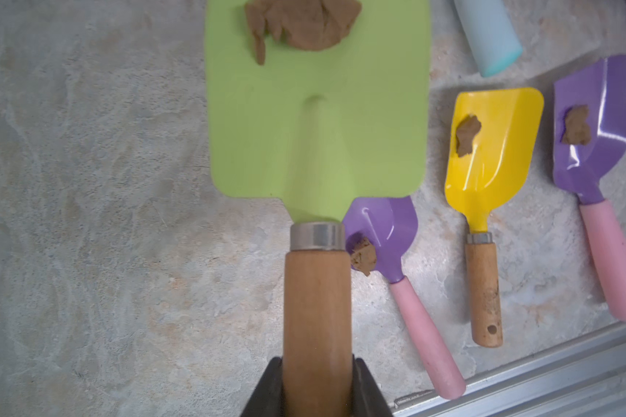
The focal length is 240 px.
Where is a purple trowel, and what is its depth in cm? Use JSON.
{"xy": [601, 87], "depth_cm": 19.0}
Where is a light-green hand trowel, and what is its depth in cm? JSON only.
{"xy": [319, 119], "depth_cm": 8.5}
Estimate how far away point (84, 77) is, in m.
0.181
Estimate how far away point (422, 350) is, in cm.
20.8
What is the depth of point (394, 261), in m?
0.208
